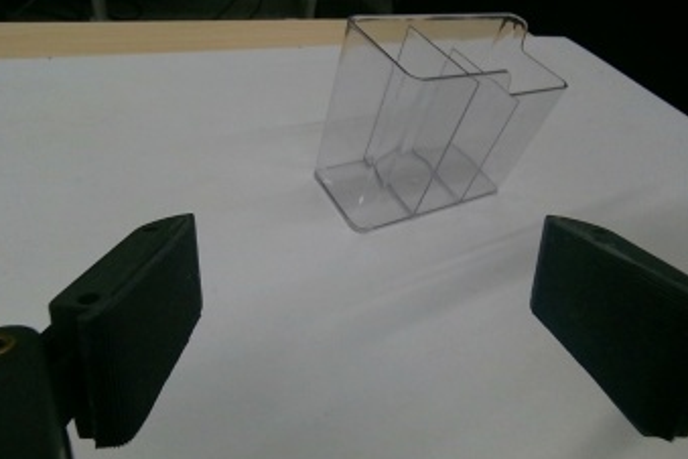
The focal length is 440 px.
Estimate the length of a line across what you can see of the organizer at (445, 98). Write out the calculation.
Physical size ≈ 13.2 cm
Edges: (325, 122), (540, 122)
Apparent size = 540 − 325 = 215 px
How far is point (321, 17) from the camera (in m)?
1.914
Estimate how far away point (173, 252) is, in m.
0.086
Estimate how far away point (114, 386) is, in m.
0.068
